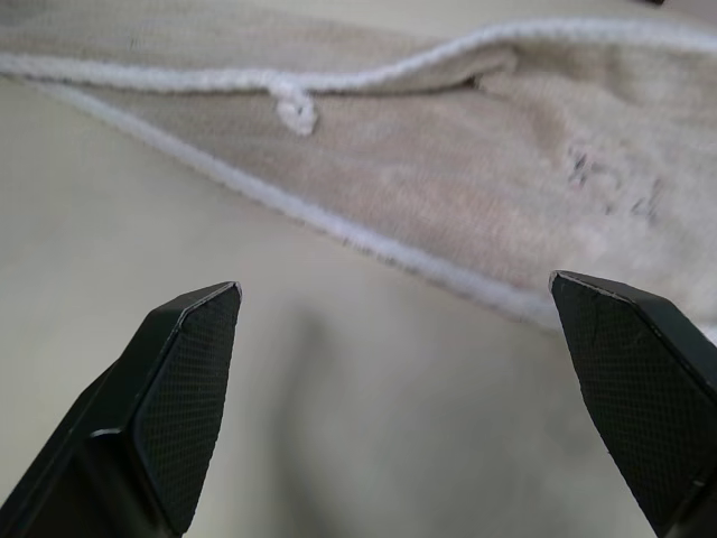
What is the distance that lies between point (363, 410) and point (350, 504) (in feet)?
0.080

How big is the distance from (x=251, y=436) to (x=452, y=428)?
0.179 feet

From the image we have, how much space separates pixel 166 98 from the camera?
0.219 m

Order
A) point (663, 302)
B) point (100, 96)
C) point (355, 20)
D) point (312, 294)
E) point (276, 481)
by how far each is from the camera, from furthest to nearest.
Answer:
point (355, 20), point (100, 96), point (312, 294), point (276, 481), point (663, 302)

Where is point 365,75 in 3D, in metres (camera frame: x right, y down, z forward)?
(0.007, -0.101, 0.230)

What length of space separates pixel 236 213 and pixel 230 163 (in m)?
0.031

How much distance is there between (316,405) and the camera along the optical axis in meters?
0.125

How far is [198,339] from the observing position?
7.6cm

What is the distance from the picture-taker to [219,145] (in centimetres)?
19.9

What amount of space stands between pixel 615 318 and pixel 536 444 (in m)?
0.051

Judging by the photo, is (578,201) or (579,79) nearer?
(578,201)

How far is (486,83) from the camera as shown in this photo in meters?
0.243

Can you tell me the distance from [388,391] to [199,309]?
6.9cm

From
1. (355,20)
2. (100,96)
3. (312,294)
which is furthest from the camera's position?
(355,20)

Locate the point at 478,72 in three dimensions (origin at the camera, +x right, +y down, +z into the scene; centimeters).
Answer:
(6.9, -10.8, 24.1)

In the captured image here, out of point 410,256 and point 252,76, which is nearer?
point 410,256

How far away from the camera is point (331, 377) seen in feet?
0.427

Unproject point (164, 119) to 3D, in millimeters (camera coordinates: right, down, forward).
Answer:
(-90, -71, 210)

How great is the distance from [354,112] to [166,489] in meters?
0.193

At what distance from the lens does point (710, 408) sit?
5.7 centimetres

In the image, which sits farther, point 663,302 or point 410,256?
point 410,256

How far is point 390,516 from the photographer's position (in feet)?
0.354

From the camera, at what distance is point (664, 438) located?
0.064 m
